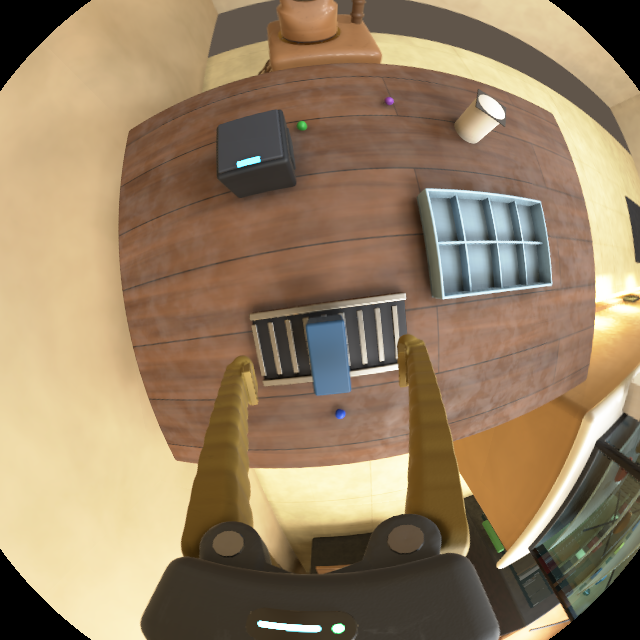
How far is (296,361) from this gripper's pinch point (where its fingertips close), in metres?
0.14

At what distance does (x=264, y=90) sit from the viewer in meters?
0.30

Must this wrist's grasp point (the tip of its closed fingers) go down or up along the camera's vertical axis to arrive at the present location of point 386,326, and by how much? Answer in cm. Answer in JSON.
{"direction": "up", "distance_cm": 3.4}

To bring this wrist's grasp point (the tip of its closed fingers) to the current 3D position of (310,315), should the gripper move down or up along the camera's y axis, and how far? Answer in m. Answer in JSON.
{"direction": "up", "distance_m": 0.051}

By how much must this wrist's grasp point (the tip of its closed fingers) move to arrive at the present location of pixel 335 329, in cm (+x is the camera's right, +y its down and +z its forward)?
(1.4, -3.3, 6.3)

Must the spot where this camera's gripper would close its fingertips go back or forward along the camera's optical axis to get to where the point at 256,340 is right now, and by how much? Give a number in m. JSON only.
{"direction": "forward", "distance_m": 0.129}

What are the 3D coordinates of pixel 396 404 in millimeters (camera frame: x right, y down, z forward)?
(136, 150, 389)

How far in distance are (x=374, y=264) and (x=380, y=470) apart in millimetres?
1569

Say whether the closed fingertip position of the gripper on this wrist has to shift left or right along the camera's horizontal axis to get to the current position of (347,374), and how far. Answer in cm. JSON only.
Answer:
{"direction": "right", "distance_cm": 3.0}

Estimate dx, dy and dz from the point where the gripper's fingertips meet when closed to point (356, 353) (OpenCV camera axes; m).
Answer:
(0.051, 0.008, 0.135)

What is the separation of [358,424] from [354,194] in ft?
1.29

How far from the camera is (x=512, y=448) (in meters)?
0.66

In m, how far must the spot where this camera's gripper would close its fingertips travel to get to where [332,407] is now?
0.20

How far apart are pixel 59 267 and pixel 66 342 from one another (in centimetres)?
19.9

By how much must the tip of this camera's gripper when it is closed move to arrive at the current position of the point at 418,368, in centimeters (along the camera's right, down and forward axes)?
(6.2, -1.1, -7.9)

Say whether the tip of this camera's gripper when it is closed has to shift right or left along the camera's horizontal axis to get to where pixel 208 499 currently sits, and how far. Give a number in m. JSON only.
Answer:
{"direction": "left", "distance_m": 0.044}

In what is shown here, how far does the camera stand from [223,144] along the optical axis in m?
0.24

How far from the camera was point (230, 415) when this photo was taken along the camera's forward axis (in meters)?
0.12

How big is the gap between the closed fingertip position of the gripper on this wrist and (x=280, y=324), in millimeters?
152

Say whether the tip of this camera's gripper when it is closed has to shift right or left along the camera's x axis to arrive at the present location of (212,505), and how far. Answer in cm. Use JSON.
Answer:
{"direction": "left", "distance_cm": 4.1}
